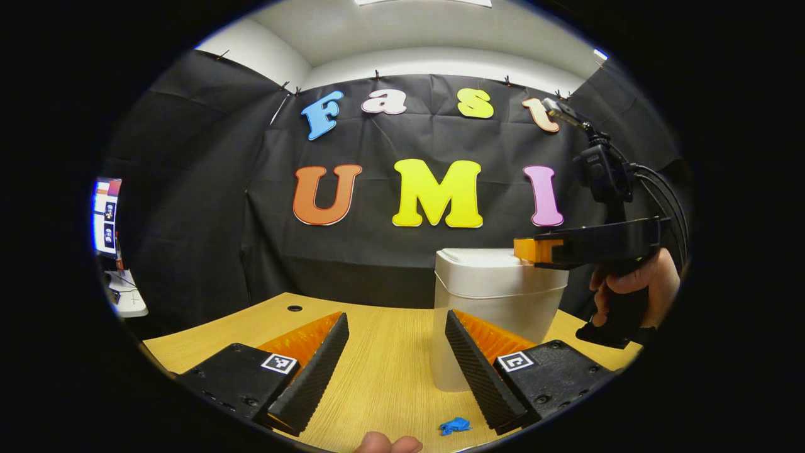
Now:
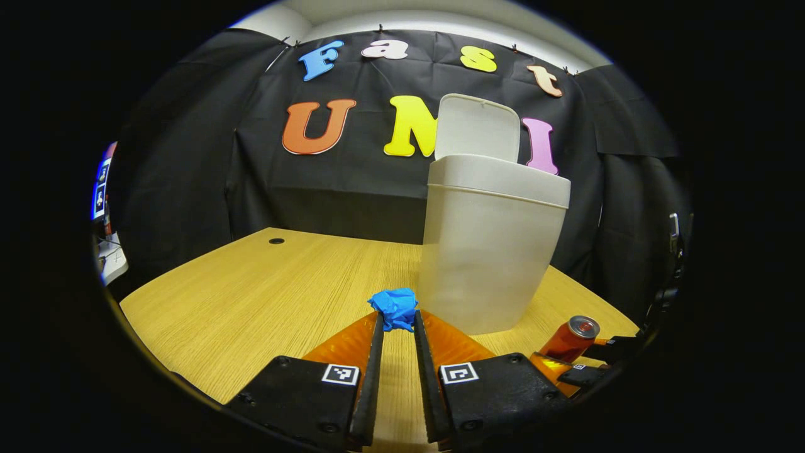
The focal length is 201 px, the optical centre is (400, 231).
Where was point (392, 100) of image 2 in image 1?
[397, 166]
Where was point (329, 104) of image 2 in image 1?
[336, 170]
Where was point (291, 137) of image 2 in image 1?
[302, 205]
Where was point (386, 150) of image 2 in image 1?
[394, 220]
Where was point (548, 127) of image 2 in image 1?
[550, 171]
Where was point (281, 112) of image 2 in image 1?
[290, 176]
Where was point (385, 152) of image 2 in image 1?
[394, 223]
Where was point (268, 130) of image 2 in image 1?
[279, 195]
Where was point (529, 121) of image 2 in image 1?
[530, 169]
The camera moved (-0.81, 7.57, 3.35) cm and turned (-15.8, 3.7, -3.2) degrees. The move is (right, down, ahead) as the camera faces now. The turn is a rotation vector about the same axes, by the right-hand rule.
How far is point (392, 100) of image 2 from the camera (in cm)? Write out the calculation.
Same point in image 1: (397, 166)
Lens distortion: too large to triangulate
Depth ≈ 58.2 cm
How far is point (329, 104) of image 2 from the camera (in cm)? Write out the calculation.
Same point in image 1: (336, 170)
Lens distortion: too large to triangulate
Depth ≈ 58.0 cm
